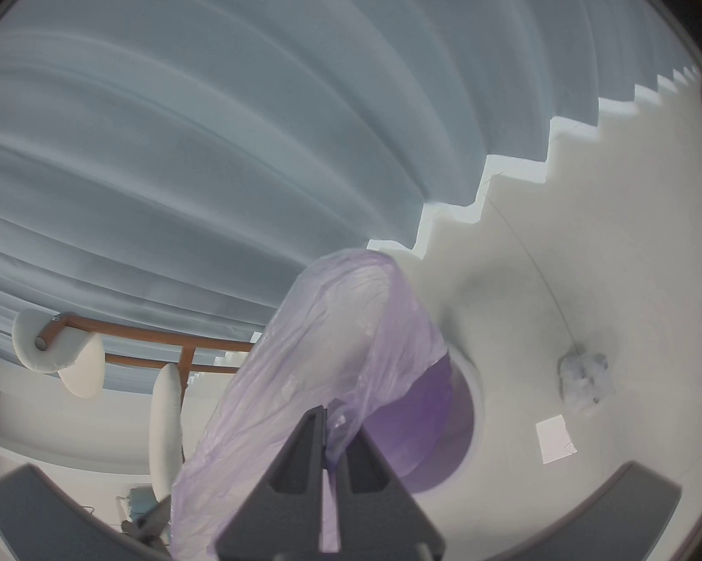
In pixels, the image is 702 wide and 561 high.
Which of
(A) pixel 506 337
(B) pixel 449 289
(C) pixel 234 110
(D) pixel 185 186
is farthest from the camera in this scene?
(B) pixel 449 289

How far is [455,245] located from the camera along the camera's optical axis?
0.484 meters

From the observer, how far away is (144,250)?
340 mm

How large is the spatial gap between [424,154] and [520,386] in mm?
455

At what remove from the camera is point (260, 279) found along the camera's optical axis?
55.2 centimetres

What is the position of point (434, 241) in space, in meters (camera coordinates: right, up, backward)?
(0.205, 0.097, -0.519)

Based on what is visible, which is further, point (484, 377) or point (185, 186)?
point (484, 377)

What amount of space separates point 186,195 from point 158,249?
17.0cm

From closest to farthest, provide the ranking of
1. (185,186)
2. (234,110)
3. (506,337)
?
1. (234,110)
2. (185,186)
3. (506,337)

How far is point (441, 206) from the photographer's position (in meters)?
0.515

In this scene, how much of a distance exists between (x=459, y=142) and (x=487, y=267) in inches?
9.93

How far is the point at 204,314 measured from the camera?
0.648 metres

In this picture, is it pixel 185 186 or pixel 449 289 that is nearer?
pixel 185 186

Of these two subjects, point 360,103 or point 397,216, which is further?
point 397,216

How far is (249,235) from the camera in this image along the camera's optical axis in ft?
1.282

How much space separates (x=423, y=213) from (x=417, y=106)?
0.295 meters

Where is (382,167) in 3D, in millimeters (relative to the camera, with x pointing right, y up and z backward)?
(61, 213, -391)

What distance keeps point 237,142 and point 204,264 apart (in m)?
0.281

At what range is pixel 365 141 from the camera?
0.350 meters

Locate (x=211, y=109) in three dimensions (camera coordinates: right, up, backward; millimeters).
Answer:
(-184, 241, -221)

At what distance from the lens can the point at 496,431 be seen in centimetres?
31.6

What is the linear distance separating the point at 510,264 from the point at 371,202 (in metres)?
0.306

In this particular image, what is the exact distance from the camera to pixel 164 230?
1.213 feet
